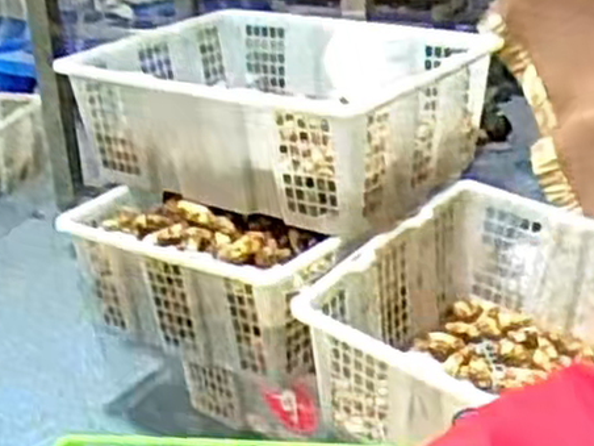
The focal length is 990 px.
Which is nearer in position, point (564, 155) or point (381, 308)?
point (381, 308)

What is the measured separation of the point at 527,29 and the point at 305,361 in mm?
645

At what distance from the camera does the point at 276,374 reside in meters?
1.110

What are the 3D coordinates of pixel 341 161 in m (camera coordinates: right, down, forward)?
(0.048, -0.067, 1.079)

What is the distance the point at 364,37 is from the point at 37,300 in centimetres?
75.8

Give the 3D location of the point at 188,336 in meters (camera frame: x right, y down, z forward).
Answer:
(-0.126, 0.132, 1.158)

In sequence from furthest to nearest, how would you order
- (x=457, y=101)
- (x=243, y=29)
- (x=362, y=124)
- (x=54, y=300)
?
(x=54, y=300)
(x=243, y=29)
(x=457, y=101)
(x=362, y=124)

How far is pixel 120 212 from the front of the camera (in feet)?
4.065

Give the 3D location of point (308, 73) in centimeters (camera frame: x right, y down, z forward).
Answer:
(1.7, -22.2, 147.1)

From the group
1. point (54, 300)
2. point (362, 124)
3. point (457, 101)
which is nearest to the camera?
point (362, 124)

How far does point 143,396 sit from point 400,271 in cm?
49.8

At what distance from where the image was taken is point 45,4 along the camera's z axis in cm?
151.7

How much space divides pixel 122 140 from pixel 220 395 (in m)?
0.353

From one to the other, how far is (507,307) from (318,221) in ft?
0.838

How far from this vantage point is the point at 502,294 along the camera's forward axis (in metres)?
1.176

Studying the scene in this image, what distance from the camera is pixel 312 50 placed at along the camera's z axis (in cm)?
143.1

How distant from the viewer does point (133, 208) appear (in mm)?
1240

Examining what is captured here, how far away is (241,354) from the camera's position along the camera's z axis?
3.660 feet

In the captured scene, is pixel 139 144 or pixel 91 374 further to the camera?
pixel 91 374

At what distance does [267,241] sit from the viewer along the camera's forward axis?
114.9cm

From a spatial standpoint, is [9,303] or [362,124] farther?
[9,303]

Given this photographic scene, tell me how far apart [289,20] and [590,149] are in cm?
45.5

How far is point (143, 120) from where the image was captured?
1213 millimetres
